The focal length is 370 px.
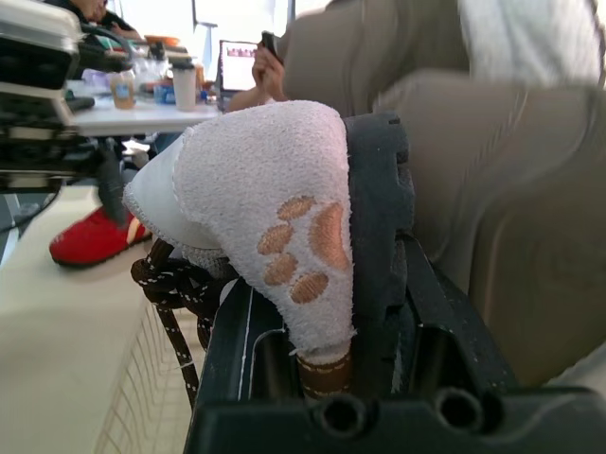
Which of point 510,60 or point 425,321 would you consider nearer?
point 425,321

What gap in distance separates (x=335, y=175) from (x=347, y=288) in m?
0.019

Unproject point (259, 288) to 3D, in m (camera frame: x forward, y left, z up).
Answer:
(0.063, 0.007, -0.011)

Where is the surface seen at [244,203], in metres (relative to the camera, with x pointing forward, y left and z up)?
(0.061, 0.009, 0.004)

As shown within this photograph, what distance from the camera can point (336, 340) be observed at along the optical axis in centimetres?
6.2

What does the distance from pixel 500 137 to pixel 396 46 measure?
6.3 cm

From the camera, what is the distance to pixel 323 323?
6.1 centimetres

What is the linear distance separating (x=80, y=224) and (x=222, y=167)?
485 millimetres

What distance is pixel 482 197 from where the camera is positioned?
0.251 ft

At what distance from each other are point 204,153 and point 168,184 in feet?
0.035

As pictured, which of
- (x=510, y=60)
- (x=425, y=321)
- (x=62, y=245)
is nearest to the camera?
(x=425, y=321)

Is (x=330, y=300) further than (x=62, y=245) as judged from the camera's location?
No

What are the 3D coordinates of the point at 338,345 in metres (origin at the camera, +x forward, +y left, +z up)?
(0.063, -0.006, -0.020)

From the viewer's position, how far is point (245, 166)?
6.3 centimetres

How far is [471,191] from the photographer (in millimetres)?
78

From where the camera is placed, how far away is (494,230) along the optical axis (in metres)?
0.075

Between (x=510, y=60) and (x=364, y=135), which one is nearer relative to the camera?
(x=364, y=135)

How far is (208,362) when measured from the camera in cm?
5.7

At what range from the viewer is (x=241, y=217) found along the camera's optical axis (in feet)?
0.202

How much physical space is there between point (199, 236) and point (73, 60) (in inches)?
7.16

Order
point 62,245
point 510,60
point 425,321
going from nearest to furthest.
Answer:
point 425,321
point 510,60
point 62,245

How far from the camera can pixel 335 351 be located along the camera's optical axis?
2.48 inches

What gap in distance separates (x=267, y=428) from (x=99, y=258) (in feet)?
1.595
